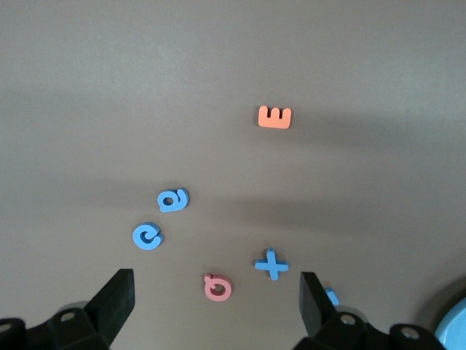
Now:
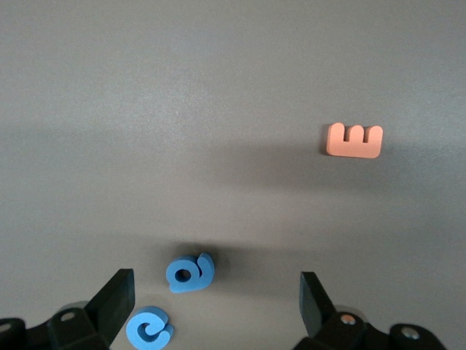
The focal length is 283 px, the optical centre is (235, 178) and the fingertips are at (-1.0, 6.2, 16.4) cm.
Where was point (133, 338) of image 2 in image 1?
[137, 241]
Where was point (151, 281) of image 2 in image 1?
[147, 206]
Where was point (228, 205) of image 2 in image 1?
[196, 157]
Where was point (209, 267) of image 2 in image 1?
[184, 196]
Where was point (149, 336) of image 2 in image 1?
[147, 240]
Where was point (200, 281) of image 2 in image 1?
[179, 204]
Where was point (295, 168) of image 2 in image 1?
[238, 134]
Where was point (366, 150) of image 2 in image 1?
[281, 123]
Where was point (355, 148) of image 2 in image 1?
[274, 122]
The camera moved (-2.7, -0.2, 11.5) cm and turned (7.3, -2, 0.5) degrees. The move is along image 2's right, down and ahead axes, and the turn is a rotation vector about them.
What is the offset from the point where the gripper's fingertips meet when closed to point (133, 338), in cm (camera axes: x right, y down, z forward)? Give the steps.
In image 1: (137, 241)
Lens distortion: small
With the camera's turn undone = (137, 241) rotated by (-7.3, 2, -0.5) degrees = (145, 280)
Disparity in y = 280 - 338 = -58 px
Pixels from centre = 280 - 178 = 102 px
Depth = (focal length * move down - pixels from centre * move ahead) / disparity = (283 * (-0.2) - 102 * 11.5) / (-58) = (-56.6 - 1173) / (-58) = -1229.6 / (-58) = 21.2 cm
Right of the camera = (x - centre x) * depth / focal length = (133 - 235) * 21.2 / 283 = -7.6 cm
Down from the camera = (y - centre y) * depth / focal length = (338 - 178) * 21.2 / 283 = 12.0 cm
From the fingertips = (right, down, depth) - fingertips = (-7.6, 12.0, 21.2) - (-1.0, 6.2, 16.4) = (-6.6, 5.8, 4.8) cm
Between the fingers? no
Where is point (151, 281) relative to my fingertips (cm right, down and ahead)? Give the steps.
In image 1: (147, 206)
Lens distortion: small
With the camera's turn undone = (147, 206) rotated by (-7.3, 2, -0.5) degrees = (156, 243)
Disparity in y = 243 - 281 = -38 px
Pixels from centre = 243 - 178 = 65 px
Depth = (focal length * move down - pixels from centre * move ahead) / disparity = (283 * (-0.2) - 65 * 11.5) / (-38) = (-56.6 - 747.5) / (-38) = -804.1 / (-38) = 21.2 cm
Right of the camera = (x - centre x) * depth / focal length = (151 - 235) * 21.2 / 283 = -6.3 cm
Down from the camera = (y - centre y) * depth / focal length = (281 - 178) * 21.2 / 283 = 7.7 cm
From the fingertips = (right, down, depth) - fingertips = (-6.3, 7.7, 21.2) - (-1.0, 6.2, 16.4) = (-5.3, 1.5, 4.8) cm
Between the fingers? no
